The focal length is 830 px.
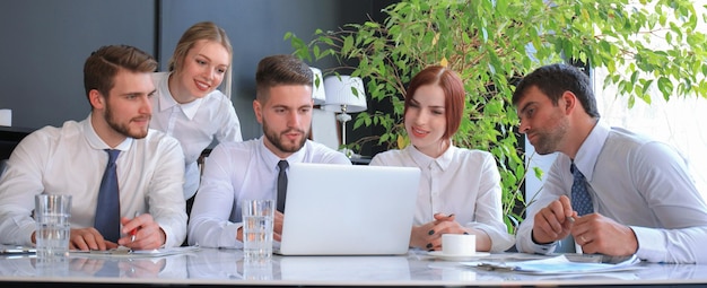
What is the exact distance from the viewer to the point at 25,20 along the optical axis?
14.8ft

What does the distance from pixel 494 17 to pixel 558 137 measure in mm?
1210

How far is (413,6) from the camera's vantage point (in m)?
3.47

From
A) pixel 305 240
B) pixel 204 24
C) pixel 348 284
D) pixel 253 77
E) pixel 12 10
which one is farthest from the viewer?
pixel 253 77

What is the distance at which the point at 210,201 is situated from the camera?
8.79ft

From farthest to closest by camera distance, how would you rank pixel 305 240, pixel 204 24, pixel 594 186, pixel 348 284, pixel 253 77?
pixel 253 77 → pixel 204 24 → pixel 594 186 → pixel 305 240 → pixel 348 284

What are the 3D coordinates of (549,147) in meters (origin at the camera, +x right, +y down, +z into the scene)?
(0.62, 0.01, 2.61)

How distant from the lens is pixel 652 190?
2.31m

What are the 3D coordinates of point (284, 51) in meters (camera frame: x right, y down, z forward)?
(-0.50, -0.67, 6.02)

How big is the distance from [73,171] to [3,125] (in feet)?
3.79

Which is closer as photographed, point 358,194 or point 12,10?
point 358,194

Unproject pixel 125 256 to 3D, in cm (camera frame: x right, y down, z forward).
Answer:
(-52, 26, 191)

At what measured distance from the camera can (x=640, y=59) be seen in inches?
136

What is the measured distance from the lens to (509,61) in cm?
382

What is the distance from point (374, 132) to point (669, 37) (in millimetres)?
3292

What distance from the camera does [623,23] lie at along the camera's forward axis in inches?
136

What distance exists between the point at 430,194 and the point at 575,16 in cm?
148

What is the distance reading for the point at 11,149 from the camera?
3840 millimetres

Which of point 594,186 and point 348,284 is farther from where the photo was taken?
point 594,186

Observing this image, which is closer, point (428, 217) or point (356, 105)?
point (428, 217)

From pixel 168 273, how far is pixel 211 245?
101cm

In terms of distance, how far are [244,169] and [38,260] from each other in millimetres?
1182

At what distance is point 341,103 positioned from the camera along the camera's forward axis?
5.72 meters
